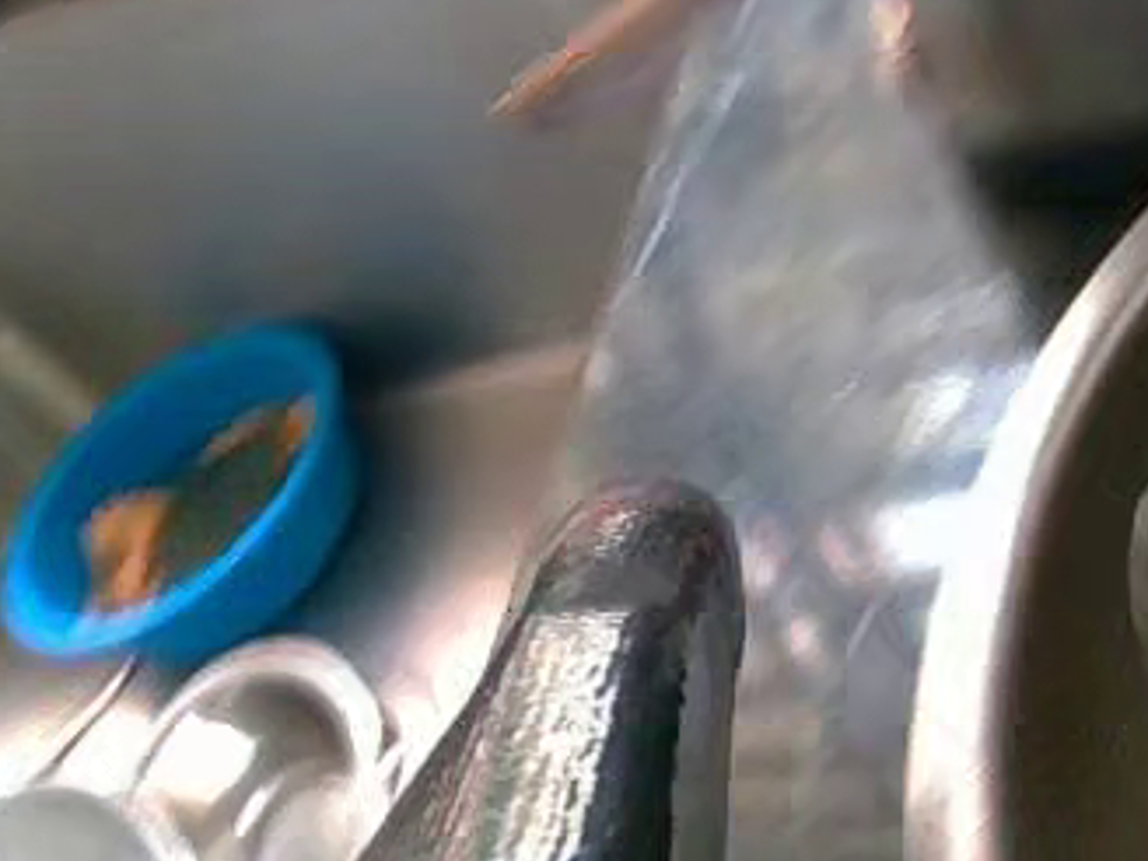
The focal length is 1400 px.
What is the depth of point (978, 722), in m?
0.12
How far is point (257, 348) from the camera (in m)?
0.61
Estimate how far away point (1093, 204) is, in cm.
19.8
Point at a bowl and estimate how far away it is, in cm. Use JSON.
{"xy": [155, 425], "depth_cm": 62.4}
